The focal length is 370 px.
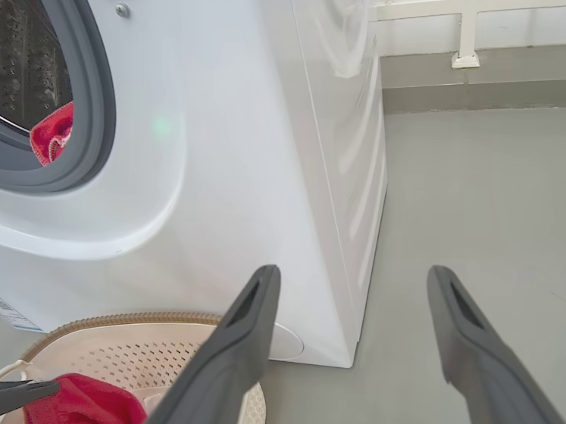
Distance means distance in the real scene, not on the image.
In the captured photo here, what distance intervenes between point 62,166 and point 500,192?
66.5 centimetres

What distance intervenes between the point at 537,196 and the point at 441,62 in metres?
0.48

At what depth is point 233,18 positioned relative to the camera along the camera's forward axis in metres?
0.20

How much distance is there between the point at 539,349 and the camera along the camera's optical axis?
1.358 feet

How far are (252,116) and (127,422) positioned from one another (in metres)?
0.34

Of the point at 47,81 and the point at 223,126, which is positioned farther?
the point at 47,81

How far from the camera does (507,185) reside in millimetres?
651

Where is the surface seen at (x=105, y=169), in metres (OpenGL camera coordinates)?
(-0.153, 0.037, -0.346)

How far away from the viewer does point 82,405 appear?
1.273 ft

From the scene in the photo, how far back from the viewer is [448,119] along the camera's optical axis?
2.812 feet

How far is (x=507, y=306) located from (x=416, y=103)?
0.58m

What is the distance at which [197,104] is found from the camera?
0.798 ft

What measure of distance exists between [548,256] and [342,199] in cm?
38.9

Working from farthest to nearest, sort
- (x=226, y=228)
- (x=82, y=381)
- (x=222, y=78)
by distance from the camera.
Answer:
(x=82, y=381) → (x=226, y=228) → (x=222, y=78)

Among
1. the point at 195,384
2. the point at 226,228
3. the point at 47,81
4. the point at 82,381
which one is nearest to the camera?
the point at 195,384

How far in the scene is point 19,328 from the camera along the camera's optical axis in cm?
65.2

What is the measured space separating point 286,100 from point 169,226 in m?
0.17

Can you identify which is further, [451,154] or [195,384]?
[451,154]

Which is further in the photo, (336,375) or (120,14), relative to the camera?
(336,375)

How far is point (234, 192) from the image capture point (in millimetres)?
285

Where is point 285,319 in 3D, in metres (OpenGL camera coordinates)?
(0.002, -0.112, -0.388)

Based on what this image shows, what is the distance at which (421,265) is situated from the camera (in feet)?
1.84

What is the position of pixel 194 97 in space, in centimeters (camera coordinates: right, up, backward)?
(-5.5, 7.2, -24.1)
